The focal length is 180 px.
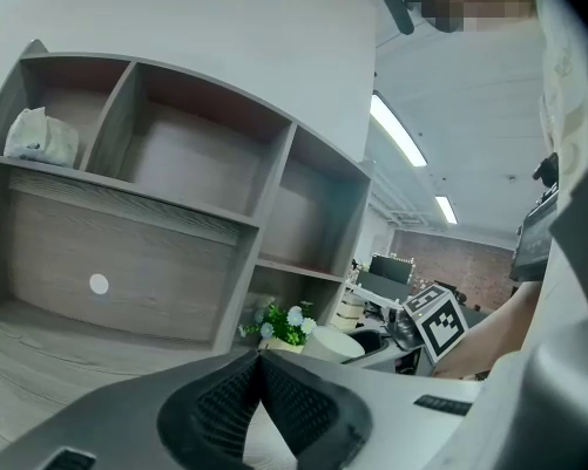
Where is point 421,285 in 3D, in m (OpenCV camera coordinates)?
(1.739, 0.626, 2.112)

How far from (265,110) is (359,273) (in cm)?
293.8

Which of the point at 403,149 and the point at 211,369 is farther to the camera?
the point at 403,149

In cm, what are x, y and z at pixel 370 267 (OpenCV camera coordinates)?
(123.0, 50.4, 274.5)

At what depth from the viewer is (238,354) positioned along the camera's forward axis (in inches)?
3.56

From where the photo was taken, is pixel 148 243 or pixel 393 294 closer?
pixel 148 243

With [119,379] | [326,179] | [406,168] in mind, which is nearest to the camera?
[119,379]

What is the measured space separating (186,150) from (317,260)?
47.3 centimetres

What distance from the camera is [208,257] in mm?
392

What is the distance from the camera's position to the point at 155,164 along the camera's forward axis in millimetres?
310

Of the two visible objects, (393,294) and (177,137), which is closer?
(177,137)

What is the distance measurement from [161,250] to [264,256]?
0.855 ft

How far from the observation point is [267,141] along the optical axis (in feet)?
1.376

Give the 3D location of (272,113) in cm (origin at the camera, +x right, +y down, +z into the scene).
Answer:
(-3.4, -23.9, 31.3)

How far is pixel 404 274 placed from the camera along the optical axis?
2.239 meters

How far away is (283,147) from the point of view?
1.081ft

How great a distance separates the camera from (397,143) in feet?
6.185

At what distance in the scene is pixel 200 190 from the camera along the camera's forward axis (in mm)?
368

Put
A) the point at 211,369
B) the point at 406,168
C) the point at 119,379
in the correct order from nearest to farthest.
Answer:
the point at 211,369
the point at 119,379
the point at 406,168

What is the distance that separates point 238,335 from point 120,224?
437 millimetres

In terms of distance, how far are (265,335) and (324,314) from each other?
177 mm

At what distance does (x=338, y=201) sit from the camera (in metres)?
0.552

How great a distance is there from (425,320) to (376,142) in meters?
3.106
